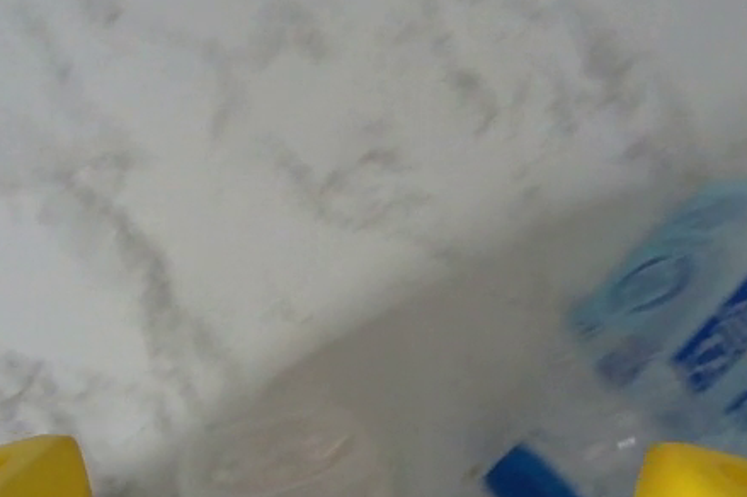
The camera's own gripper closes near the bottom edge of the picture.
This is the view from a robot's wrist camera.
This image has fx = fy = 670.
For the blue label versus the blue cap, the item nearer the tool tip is the blue cap.
